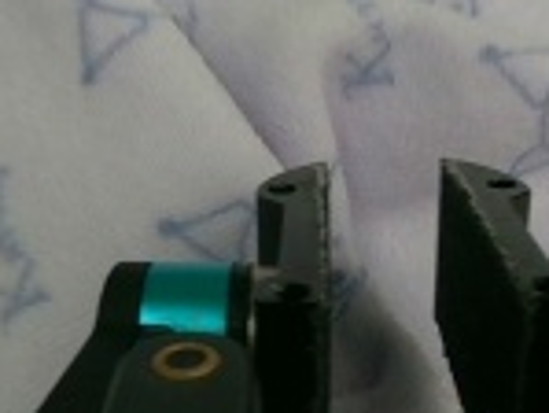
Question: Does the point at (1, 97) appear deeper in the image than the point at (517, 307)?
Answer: Yes.

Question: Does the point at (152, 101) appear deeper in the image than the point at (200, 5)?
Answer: No.

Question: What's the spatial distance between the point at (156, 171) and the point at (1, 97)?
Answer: Roughly 1.2 inches.

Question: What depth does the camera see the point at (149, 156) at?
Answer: Roughly 4.8 inches.

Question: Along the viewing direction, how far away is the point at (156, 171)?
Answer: Roughly 4.7 inches.

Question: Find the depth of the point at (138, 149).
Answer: Roughly 4.8 inches.

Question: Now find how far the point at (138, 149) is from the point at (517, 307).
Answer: Roughly 2.6 inches.

